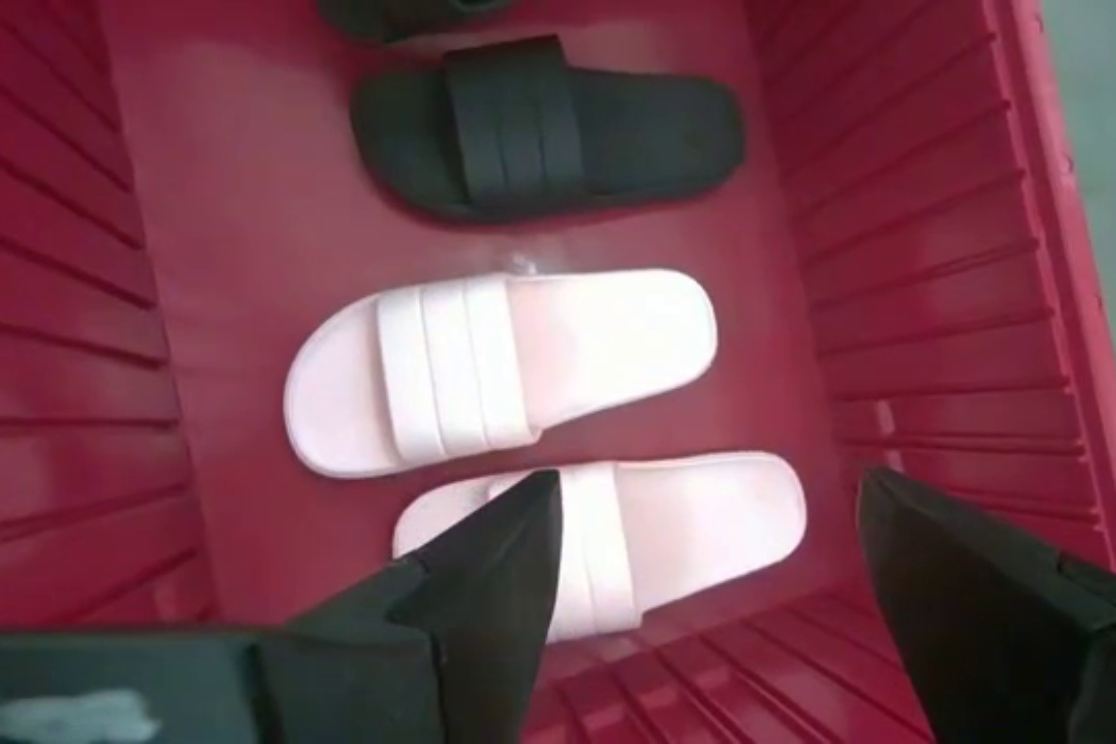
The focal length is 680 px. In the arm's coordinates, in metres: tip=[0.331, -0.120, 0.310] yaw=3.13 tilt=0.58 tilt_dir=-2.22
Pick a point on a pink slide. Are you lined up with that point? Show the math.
Pink slide: at (451, 364)
Where the gripper would land: (488, 455)
Gap right in the picture: about -0.021 m
Gap up in the picture: about 0.047 m
Picture right, in the arm's axes = (cos(yaw), sin(yaw)) = (cos(3.13), sin(3.13)) = (-1.000, 0.012)
Picture up, in the arm's axes = (-sin(yaw), cos(yaw)) = (-0.012, -1.000)
Move = gap right * picture right + gap up * picture up = -0.021 * (-1.000, 0.012) + 0.047 * (-0.012, -1.000) = (0.020, -0.047) m
Target = tip + move = (0.331, -0.120) + (0.020, -0.047) = (0.351, -0.167) m
Distance to move = sqrt(0.020^2 + (-0.047)^2) = 0.051 m
Lined up (within 0.02 m)? 0.051 >= 0.02, so no
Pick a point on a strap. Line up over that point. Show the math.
Strap: at (507, 79)
Where the gripper would land: (488, 455)
Gap right in the picture: about 0.006 m
Gap up in the picture: about 0.213 m
Picture right, in the arm's axes = (cos(yaw), sin(yaw)) = (cos(3.13), sin(3.13)) = (-1.000, 0.012)
Picture up, in the arm's axes = (-sin(yaw), cos(yaw)) = (-0.012, -1.000)
Move = gap right * picture right + gap up * picture up = 0.006 * (-1.000, 0.012) + 0.213 * (-0.012, -1.000) = (-0.009, -0.213) m
Target = tip + move = (0.331, -0.120) + (-0.009, -0.213) = (0.322, -0.333) m
Distance to move = sqrt((-0.009)^2 + (-0.213)^2) = 0.213 m
Lined up before the move (within 0.02 m)? 0.213 >= 0.02, so no
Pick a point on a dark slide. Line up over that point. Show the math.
Dark slide: at (507, 137)
Where the gripper would land: (488, 455)
Gap right in the picture: about 0.007 m
Gap up in the picture: about 0.178 m
Picture right, in the arm's axes = (cos(yaw), sin(yaw)) = (cos(3.13), sin(3.13)) = (-1.000, 0.012)
Picture up, in the arm's axes = (-sin(yaw), cos(yaw)) = (-0.012, -1.000)
Move = gap right * picture right + gap up * picture up = 0.007 * (-1.000, 0.012) + 0.178 * (-0.012, -1.000) = (-0.009, -0.178) m
Target = tip + move = (0.331, -0.120) + (-0.009, -0.178) = (0.322, -0.298) m
Distance to move = sqrt((-0.009)^2 + (-0.178)^2) = 0.178 m
Lined up before the move (within 0.02 m)? 0.178 >= 0.02, so no
